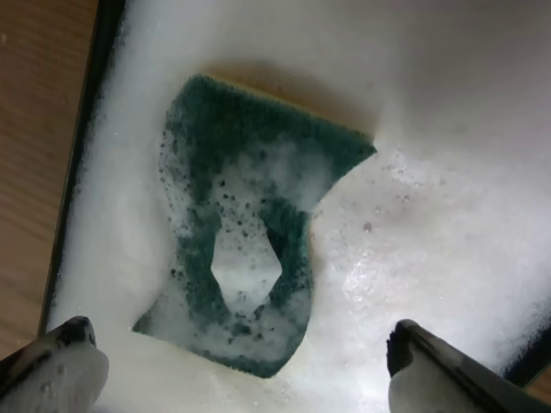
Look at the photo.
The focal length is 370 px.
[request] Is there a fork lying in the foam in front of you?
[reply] No, I don't see a fork.
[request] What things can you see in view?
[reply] I can see a green scouring sponge, white soapy foam, a dark-edged container, a brown wood-look surface and the tips of my gripper.
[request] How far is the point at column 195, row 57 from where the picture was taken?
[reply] The picture puts the point at column 195, row 57 at a depth of 122 millimeters.
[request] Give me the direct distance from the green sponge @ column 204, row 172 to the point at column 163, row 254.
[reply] Going straight from the green sponge @ column 204, row 172 to the point at column 163, row 254 covers 41 millimeters.
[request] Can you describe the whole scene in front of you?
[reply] A green scouring sponge with a curved outline and a hole in it sits in white, bubbly foam. The foam fills a dark-edged container resting on a brown wood-look surface. My two dark gripper fingers reach in from the bottom corners, with foam on them.
